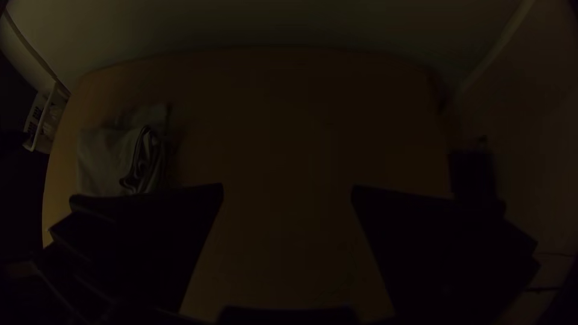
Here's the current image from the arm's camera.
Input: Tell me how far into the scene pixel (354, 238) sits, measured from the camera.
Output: approx. 28.9 cm
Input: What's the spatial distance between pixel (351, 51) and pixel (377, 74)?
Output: approx. 10.4 cm
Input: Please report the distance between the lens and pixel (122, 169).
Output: approx. 29.1 cm
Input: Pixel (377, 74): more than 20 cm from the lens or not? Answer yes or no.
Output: yes
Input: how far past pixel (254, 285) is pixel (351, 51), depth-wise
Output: approx. 20.8 cm
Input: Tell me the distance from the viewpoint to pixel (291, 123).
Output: approx. 36.9 cm
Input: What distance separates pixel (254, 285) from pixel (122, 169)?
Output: approx. 31.0 cm
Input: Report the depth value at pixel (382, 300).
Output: approx. 23.9 cm
